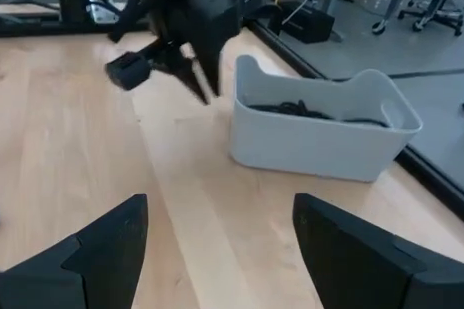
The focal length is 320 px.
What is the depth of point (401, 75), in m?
2.388
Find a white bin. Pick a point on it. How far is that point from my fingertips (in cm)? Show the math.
Where the fingertips would meet: pixel (219, 205), depth: about 10.9 cm
White bin: pixel (322, 128), depth: about 30.9 cm
Forward = object depth - fingertip depth = 30.9 - 10.9 = 20.0 cm
Right of the fingertips: about 11.9 cm
Down from the fingertips: about -4.0 cm
Straight-line distance = sqrt(forward^2 + right^2 + down^2) = sqrt(20.0^2 + 11.9^2 + (-4.0)^2) = 23.6 cm
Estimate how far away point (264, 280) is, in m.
0.268
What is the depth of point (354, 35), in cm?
294.6
